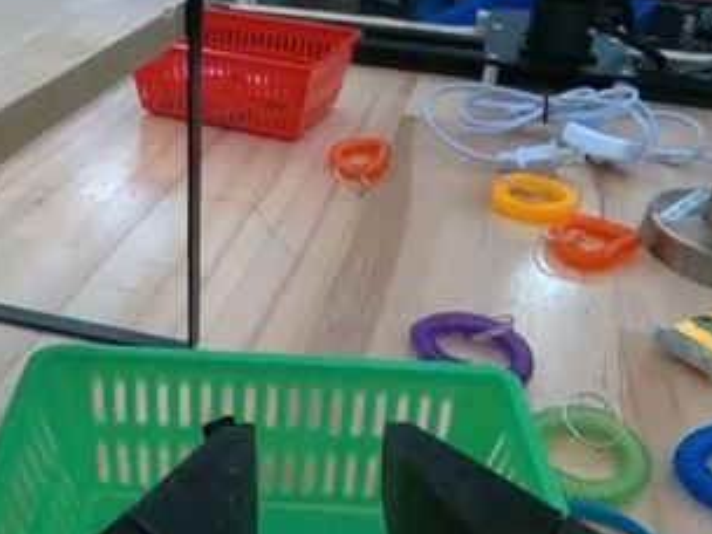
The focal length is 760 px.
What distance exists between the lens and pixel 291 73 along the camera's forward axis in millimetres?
532

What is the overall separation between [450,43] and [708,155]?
0.26 m

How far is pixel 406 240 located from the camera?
444mm

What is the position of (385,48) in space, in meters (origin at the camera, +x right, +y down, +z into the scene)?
(0.024, -0.201, 0.728)

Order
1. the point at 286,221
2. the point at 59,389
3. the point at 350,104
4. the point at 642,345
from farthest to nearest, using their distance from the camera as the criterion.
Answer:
the point at 350,104 > the point at 286,221 > the point at 642,345 > the point at 59,389

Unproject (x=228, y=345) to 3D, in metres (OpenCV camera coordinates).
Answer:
(-0.059, 0.036, 0.341)

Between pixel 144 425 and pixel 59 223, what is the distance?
22.3 cm

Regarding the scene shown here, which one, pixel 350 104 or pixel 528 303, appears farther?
pixel 350 104

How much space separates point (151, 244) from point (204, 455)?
33.8cm

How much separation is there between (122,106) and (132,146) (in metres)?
0.08

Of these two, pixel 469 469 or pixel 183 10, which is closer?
pixel 469 469

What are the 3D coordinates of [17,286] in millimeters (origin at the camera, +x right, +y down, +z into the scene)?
(-171, 10, 365)

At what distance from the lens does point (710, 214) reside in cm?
45.2

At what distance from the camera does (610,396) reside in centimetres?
33.9

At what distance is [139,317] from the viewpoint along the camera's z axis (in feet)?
1.16

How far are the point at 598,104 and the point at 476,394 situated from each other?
0.41 m

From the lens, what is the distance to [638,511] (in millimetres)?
283

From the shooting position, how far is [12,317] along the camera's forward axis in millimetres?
339

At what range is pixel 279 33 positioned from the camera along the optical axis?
62.9 centimetres

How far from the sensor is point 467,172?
0.54m

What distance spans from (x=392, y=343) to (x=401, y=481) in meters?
0.26

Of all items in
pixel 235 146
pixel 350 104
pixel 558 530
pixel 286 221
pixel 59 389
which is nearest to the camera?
pixel 558 530

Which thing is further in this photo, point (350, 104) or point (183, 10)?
point (350, 104)
